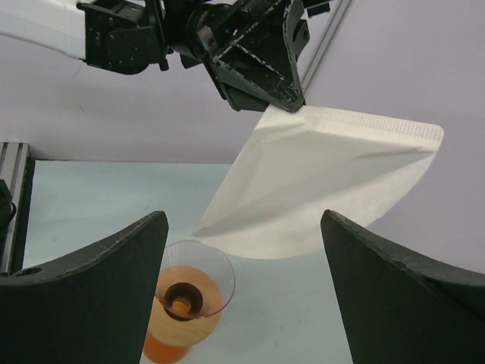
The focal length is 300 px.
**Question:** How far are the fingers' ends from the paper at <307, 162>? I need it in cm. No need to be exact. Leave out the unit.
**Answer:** 6

